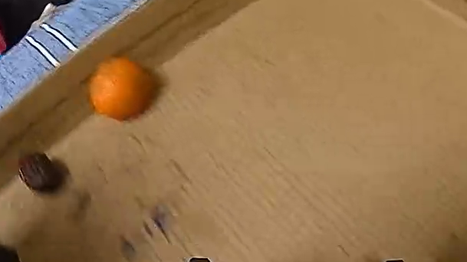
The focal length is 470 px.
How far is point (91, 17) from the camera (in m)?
0.286
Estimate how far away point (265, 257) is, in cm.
18.5
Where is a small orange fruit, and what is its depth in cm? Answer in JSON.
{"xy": [119, 88], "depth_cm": 22.3}
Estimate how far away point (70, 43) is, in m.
0.274
